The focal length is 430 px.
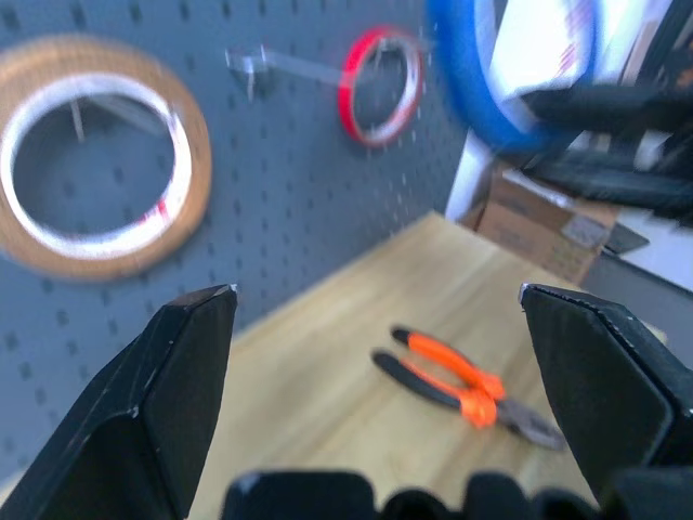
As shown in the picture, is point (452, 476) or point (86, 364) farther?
point (452, 476)

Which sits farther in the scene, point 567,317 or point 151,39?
point 151,39

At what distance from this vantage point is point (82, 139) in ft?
0.614

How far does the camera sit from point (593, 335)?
0.079 metres

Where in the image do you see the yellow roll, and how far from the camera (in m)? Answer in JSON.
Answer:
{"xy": [96, 163], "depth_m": 0.197}

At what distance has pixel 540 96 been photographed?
0.166 metres

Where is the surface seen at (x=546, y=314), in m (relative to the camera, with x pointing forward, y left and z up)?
(0.098, -0.046, -0.012)

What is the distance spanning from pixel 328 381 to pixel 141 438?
0.946ft

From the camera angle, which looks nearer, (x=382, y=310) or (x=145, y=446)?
(x=145, y=446)

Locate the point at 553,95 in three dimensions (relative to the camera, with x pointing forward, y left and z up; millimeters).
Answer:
(164, -81, 65)

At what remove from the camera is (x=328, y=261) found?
410 mm

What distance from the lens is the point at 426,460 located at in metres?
0.300

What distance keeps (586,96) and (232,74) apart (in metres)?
0.175

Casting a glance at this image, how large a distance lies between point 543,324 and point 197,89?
0.667 feet

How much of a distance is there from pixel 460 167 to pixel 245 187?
340 mm

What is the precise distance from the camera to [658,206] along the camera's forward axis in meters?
0.149

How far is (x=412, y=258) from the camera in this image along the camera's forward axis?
18.70 inches

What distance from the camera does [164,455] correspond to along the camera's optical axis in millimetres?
66
